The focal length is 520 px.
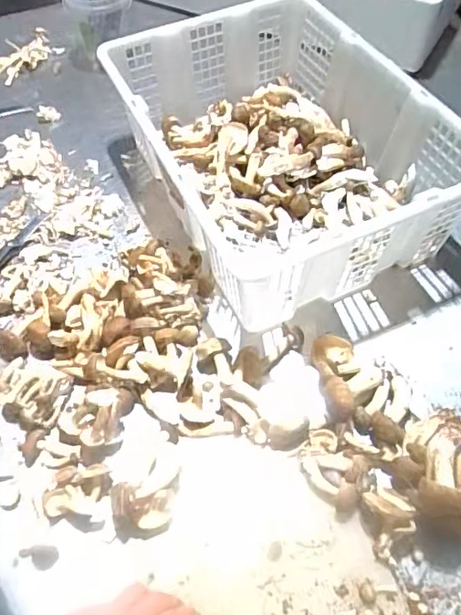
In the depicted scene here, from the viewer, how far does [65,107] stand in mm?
1000

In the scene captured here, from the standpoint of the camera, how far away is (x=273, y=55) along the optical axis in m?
0.944

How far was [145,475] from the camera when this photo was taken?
56.1cm

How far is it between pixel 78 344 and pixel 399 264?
1.477ft

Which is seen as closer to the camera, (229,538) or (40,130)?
(229,538)

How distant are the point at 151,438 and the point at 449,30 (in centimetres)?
110.7

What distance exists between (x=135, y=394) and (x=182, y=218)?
291 millimetres

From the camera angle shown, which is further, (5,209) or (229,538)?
(5,209)

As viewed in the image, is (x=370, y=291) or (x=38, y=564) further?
(x=370, y=291)

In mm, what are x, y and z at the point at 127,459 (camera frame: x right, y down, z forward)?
(-113, 165, 579)

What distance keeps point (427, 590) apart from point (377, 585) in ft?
0.165

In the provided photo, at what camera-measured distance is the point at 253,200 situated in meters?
0.780

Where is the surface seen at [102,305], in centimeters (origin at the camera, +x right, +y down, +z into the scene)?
(-16.6, -0.4, 67.5)

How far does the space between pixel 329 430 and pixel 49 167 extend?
605 mm

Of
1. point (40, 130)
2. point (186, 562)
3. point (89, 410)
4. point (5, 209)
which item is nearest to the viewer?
point (186, 562)

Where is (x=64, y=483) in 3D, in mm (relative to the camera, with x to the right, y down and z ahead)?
(-173, 182, 552)

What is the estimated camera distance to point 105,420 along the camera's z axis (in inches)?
22.15

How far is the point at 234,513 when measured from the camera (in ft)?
1.804

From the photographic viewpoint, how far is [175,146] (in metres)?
0.863

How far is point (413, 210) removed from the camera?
1.917ft

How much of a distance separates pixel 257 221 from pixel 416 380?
1.013 ft

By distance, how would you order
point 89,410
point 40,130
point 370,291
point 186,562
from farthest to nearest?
point 40,130, point 370,291, point 89,410, point 186,562

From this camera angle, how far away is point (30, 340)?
2.112 feet
